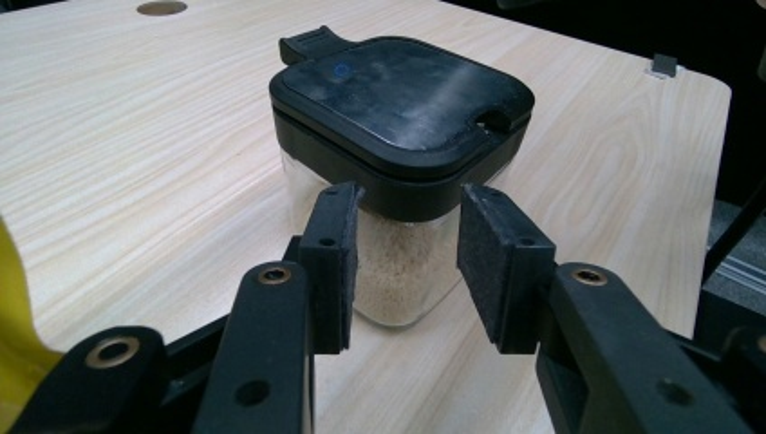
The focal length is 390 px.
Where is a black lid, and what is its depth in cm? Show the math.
Pixel: (411, 109)
Edges: (273, 77), (500, 166)
Size in the image = sqrt((500 - 273)^2 + (166 - 77)^2) = 244 px
Real size: about 8.1 cm
Distance = focal length * real size / size in the image = 390 * 8.1 / 244 = 12.9 cm
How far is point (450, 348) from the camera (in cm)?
15.9
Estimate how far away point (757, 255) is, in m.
1.02
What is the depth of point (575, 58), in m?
0.39
